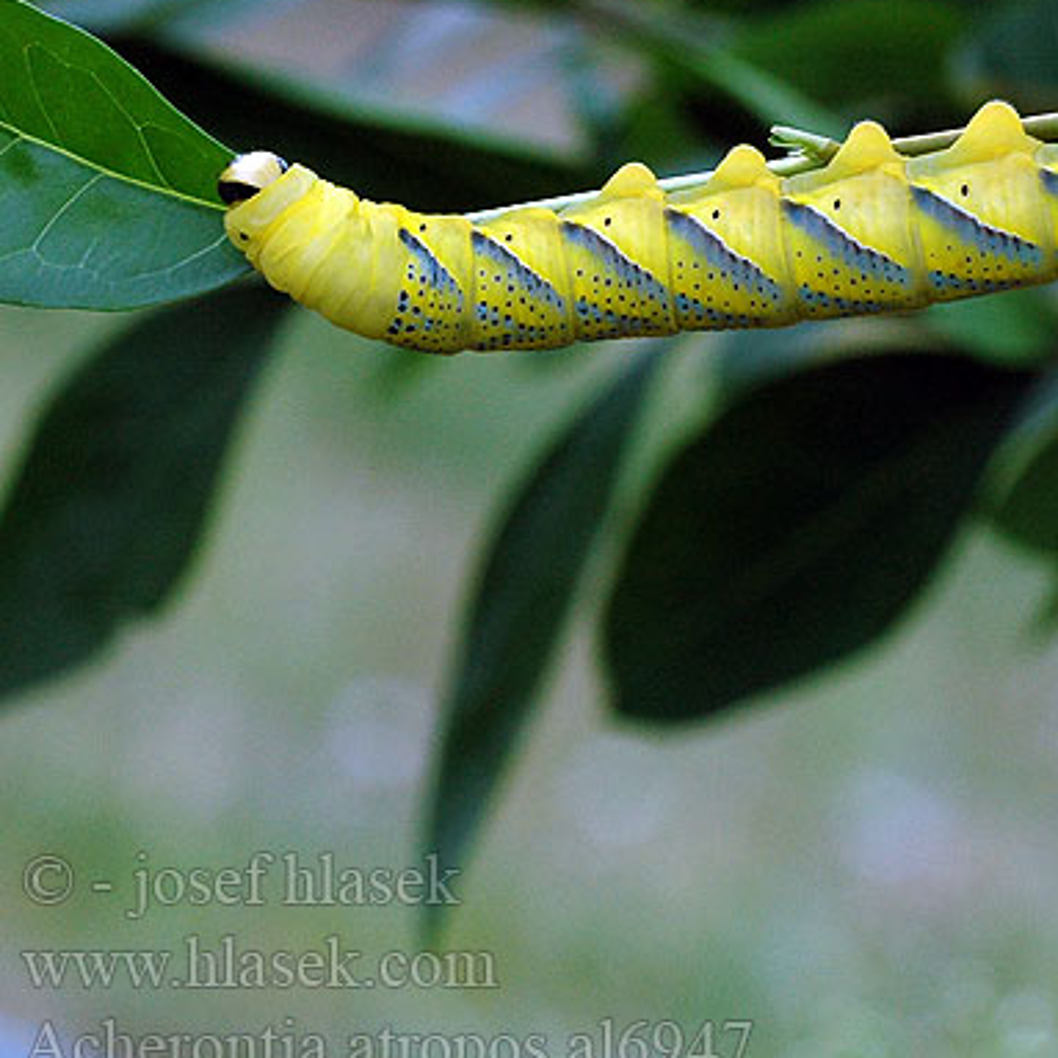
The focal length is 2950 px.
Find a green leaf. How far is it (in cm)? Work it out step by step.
Location: (526, 603)
Endpoints: (432, 852), (642, 354)
Span in pixels = √((642 - 432)² + (852 - 354)²) = 540 px
Real span ≈ 6.8 cm
Depth = focal length · real span / span in pixels = 2950 · 6.8 / 540 = 37.1 cm
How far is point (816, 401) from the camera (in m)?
0.380
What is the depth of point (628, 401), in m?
0.393
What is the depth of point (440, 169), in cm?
34.6
